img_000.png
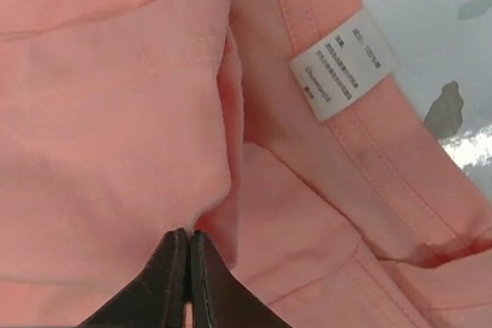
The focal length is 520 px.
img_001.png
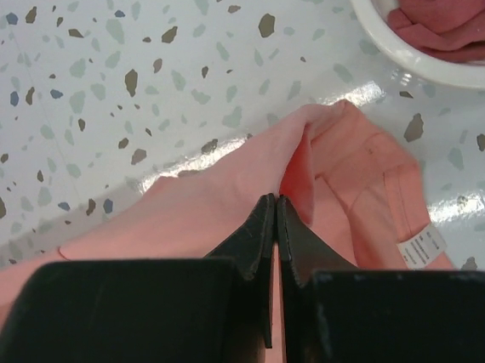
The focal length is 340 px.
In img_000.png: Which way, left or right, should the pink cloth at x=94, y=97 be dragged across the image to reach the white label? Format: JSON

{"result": "right"}

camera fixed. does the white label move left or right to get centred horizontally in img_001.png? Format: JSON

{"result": "left"}

